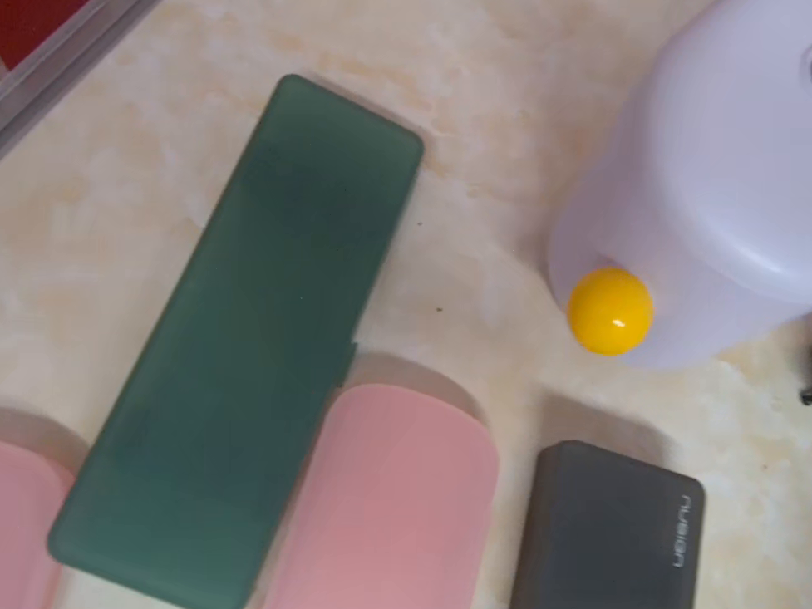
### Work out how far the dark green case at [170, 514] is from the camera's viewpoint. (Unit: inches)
Approx. 7.6 inches

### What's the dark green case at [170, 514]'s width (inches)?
Approx. 2.6 inches

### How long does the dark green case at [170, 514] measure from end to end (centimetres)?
Approx. 19.4 centimetres

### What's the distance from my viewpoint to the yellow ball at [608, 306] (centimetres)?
Approx. 20.0 centimetres

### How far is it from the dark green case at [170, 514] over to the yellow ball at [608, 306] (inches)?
Approx. 6.6 inches

